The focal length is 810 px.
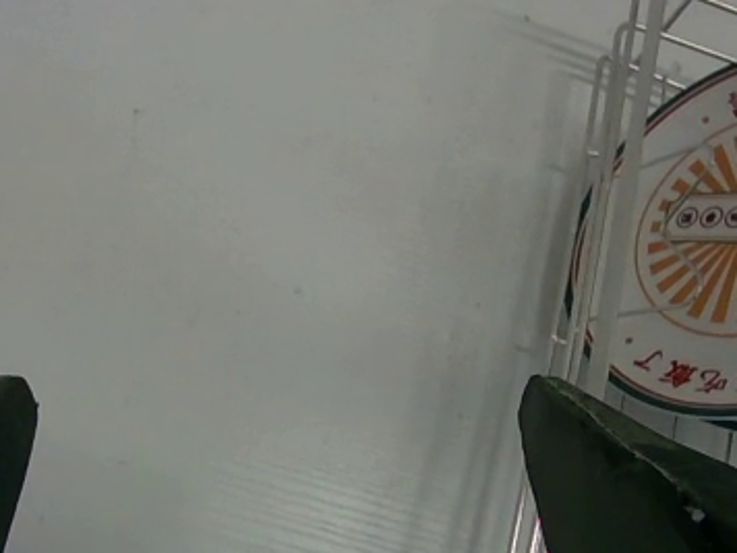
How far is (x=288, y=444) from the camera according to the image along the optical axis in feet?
1.23

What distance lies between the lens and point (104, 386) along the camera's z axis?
14.19 inches

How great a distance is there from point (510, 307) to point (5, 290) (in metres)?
0.25

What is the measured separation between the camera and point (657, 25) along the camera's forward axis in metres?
0.37

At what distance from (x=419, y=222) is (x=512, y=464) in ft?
0.43

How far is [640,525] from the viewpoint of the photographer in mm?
98

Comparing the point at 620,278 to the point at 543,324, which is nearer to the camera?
the point at 620,278

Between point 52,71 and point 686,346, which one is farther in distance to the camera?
point 52,71

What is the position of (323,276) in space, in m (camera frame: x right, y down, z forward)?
(-0.023, 0.000, 0.403)

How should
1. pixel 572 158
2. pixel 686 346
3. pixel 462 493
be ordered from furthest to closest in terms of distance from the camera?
1. pixel 572 158
2. pixel 462 493
3. pixel 686 346

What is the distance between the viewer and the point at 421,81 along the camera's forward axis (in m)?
0.45

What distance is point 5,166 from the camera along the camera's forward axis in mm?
379

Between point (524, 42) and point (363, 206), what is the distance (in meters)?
0.15

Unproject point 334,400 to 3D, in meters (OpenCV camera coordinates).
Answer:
(-0.017, 0.059, 0.385)

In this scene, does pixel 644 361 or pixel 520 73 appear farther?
pixel 520 73

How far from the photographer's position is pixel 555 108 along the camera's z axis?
0.47m

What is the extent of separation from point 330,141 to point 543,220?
4.80 inches

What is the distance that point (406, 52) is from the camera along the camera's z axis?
0.46m

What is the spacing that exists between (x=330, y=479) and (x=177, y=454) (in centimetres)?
7.2

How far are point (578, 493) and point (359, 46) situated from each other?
36.6 cm

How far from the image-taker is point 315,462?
1.227 feet

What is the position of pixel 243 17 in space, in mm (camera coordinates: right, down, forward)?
(-68, -139, 436)

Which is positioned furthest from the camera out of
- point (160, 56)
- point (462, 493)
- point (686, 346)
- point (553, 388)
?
point (160, 56)
